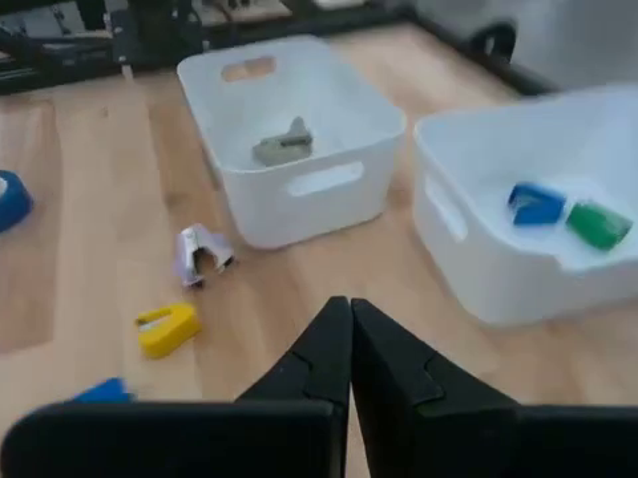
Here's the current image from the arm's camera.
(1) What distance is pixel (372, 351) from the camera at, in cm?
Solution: approx. 7.8 cm
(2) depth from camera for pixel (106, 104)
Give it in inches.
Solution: approx. 20.1 in
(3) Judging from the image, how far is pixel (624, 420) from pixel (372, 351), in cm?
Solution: approx. 4.5 cm
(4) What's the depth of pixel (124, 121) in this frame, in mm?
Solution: approx. 481 mm
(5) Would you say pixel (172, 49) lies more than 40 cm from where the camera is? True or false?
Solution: true
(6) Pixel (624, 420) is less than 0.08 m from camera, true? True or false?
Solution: true
